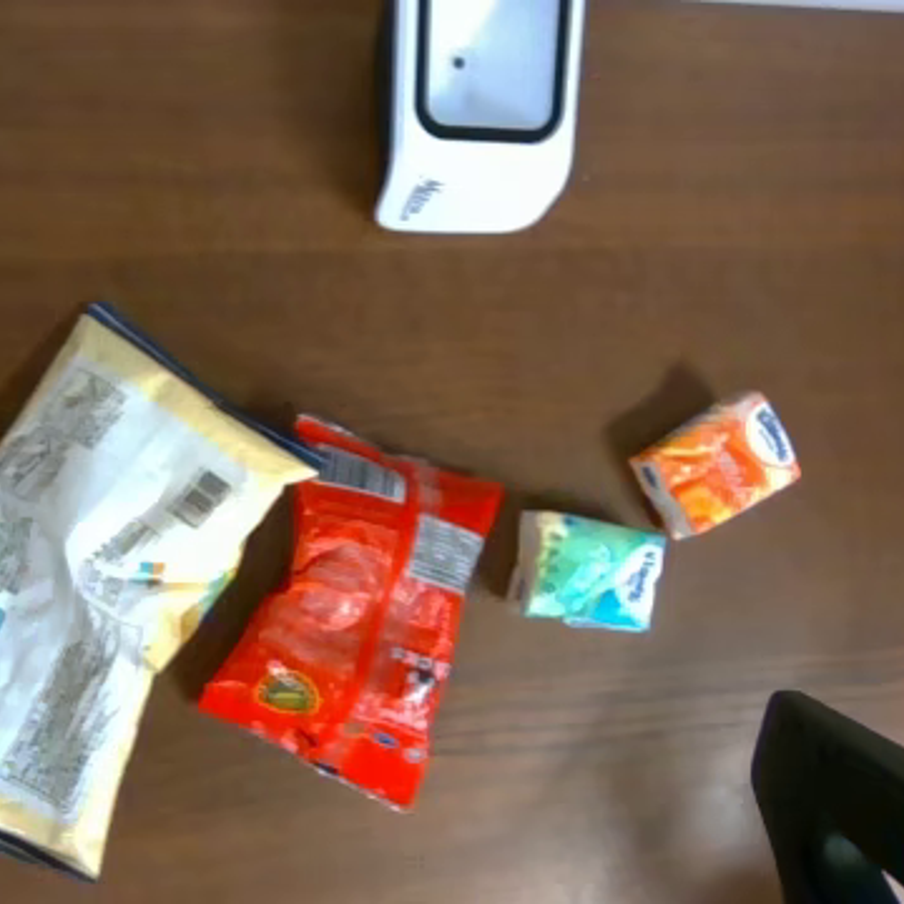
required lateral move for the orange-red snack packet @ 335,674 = left
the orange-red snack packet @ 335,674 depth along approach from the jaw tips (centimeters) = 22.0
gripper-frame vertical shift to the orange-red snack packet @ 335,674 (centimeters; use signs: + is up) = -18.3
